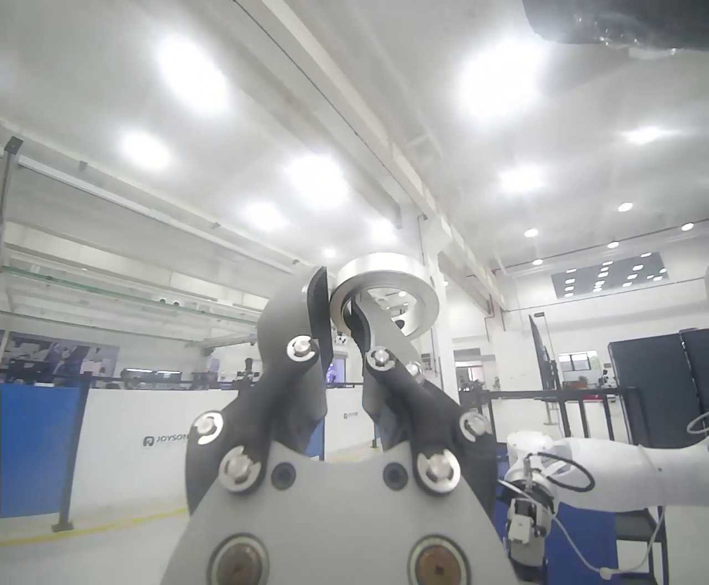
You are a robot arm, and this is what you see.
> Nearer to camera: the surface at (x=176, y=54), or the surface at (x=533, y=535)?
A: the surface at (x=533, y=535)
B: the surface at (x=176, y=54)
A
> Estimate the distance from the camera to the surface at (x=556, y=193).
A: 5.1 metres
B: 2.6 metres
A
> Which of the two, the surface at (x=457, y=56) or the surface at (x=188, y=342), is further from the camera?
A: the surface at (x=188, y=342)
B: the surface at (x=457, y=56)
A
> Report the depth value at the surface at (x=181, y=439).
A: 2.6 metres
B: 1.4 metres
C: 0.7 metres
A
